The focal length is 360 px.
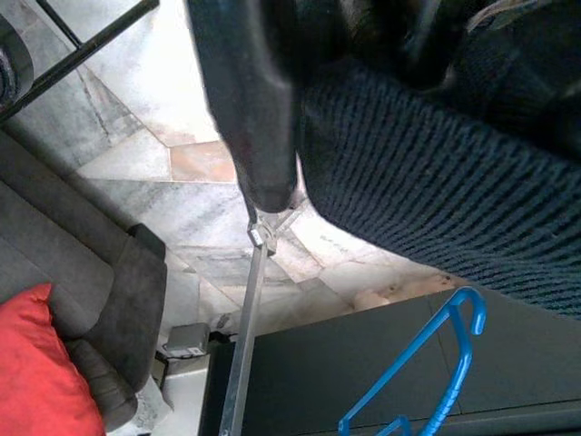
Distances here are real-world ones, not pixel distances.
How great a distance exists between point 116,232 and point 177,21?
22.11 inches

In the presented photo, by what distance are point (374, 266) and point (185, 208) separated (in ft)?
2.17

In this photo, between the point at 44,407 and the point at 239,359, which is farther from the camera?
the point at 44,407

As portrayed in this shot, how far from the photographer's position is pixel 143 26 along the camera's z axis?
2.362ft

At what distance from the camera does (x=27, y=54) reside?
421 millimetres

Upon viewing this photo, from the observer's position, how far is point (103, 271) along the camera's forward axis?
88.8 cm

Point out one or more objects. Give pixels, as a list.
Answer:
- knit (428, 183)

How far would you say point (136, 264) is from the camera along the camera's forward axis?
1003mm

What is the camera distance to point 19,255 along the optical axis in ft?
2.37

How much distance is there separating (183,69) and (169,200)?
1.273 ft

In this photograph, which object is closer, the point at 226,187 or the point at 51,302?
the point at 51,302

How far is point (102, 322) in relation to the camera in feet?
2.81

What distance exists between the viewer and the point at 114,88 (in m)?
0.81

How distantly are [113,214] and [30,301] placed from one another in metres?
0.41

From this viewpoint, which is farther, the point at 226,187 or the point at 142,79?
the point at 226,187

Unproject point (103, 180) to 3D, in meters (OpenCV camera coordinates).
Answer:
(-0.511, -0.124, 0.986)

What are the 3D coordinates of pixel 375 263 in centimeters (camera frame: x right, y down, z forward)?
(29.6, 13.2, 125.9)

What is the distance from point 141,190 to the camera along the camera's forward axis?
3.326 feet
